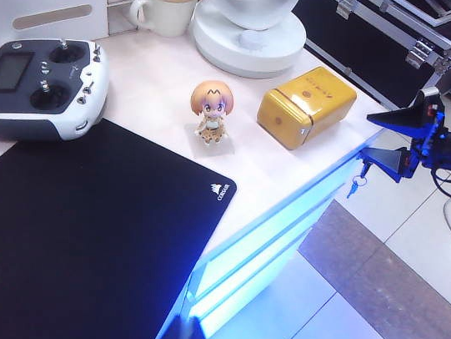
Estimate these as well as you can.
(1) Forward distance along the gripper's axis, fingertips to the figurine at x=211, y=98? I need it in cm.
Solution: In the pointing direction, the distance still to close between the jaws and the figurine at x=211, y=98 is 39.0 centimeters.
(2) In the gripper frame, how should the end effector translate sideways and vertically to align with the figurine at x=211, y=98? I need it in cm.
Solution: To center the figurine at x=211, y=98 on the tool axis, the gripper moves 0.9 centimeters to the left and 7.1 centimeters down.
